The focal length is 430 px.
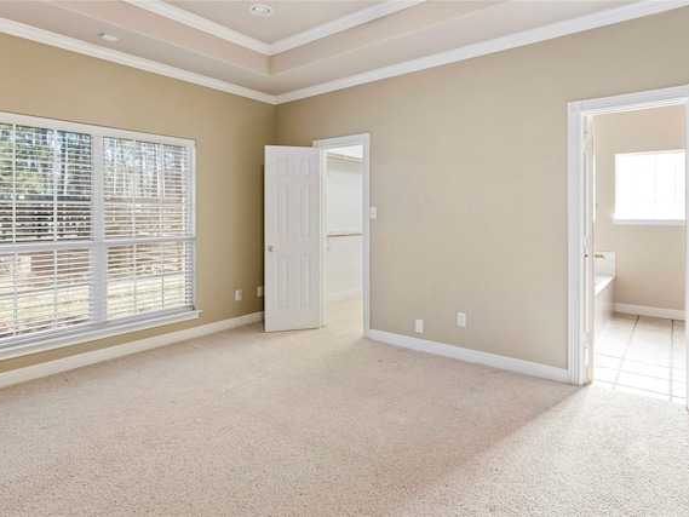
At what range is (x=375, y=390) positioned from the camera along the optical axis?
312 cm

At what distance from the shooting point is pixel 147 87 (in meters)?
3.95

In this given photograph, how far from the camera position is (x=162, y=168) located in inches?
164

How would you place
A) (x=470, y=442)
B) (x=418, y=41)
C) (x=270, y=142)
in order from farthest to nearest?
(x=270, y=142)
(x=418, y=41)
(x=470, y=442)

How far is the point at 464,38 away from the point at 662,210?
148 inches

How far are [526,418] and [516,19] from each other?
8.87 ft

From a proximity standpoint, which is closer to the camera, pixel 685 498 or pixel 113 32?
pixel 685 498

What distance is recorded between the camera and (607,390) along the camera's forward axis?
3094mm

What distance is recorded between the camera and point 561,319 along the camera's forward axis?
10.6 ft

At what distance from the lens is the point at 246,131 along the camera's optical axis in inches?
191

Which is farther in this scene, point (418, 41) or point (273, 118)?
point (273, 118)

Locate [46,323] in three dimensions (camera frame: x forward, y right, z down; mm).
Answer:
(3467, -2377, 522)

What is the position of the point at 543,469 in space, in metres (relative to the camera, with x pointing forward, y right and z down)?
(2.12, 0.98, 1.04)

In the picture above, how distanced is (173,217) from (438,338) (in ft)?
9.23

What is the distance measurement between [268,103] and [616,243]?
4.70m

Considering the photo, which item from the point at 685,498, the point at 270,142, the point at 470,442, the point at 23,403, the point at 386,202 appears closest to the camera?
the point at 685,498

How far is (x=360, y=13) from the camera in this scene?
350 centimetres

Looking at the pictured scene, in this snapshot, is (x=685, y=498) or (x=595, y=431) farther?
(x=595, y=431)

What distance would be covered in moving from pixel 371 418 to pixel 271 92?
12.4ft

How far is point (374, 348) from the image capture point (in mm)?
4122

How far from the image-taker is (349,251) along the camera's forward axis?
6.94 metres

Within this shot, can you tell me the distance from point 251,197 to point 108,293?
1822mm

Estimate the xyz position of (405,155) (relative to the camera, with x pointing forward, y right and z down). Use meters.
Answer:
(4.06, 0.57, -0.97)
